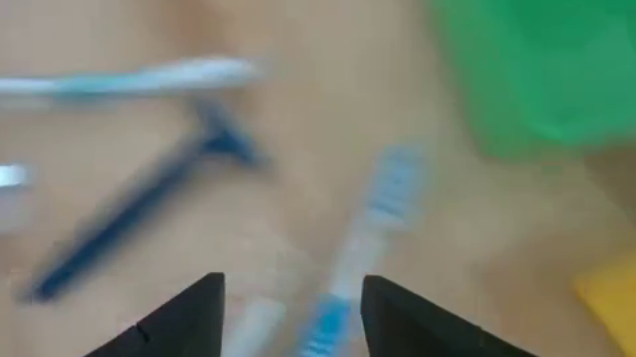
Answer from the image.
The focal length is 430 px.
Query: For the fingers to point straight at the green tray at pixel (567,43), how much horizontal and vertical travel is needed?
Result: 12.4 centimetres right, 6.1 centimetres up.
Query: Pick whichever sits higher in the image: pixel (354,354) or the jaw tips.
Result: The jaw tips.
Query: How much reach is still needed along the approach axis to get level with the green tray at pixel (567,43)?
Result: 10.8 centimetres.
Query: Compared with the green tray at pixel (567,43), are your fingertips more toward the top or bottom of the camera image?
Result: Bottom.
